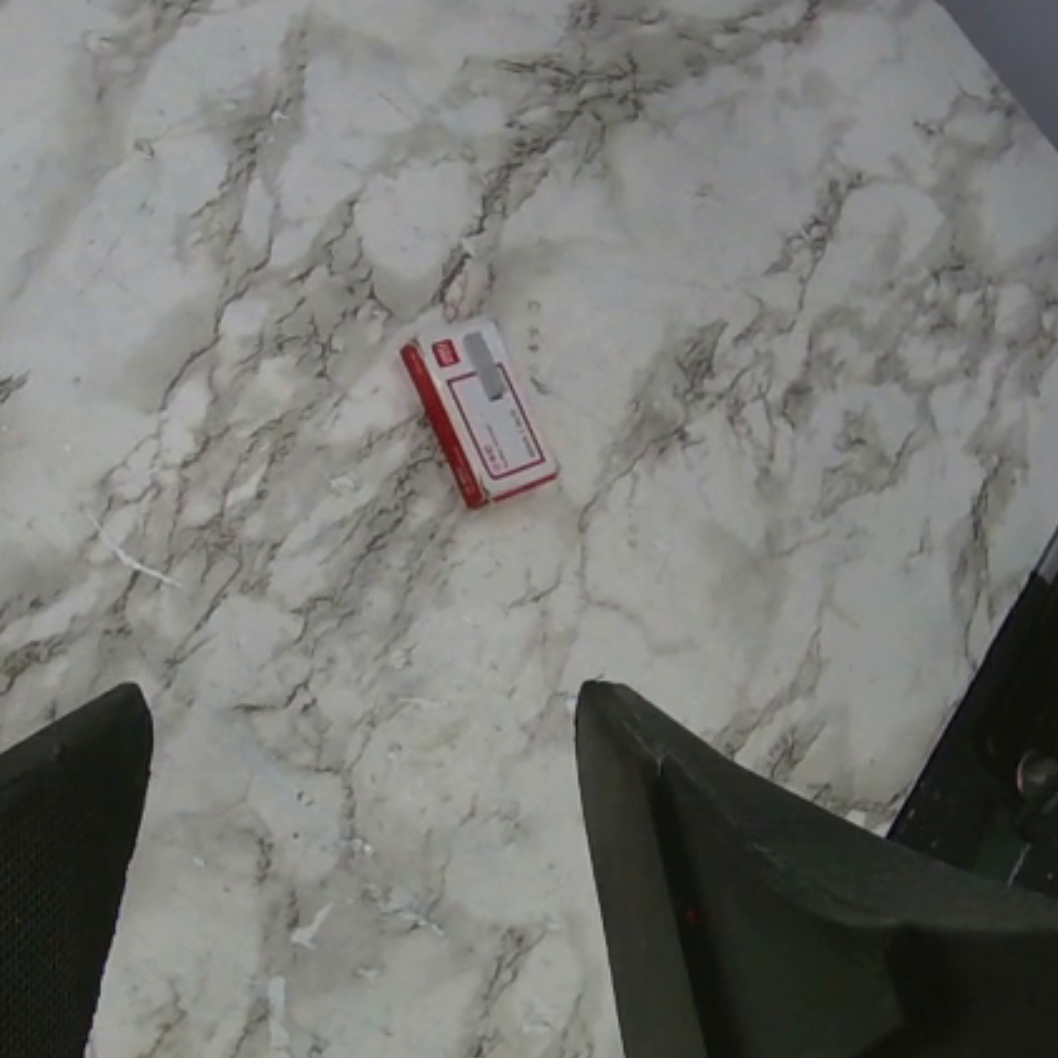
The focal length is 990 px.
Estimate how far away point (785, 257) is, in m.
0.479
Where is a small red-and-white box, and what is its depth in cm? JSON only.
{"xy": [471, 388], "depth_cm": 37.9}
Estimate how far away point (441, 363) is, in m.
0.377
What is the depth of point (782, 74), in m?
0.505
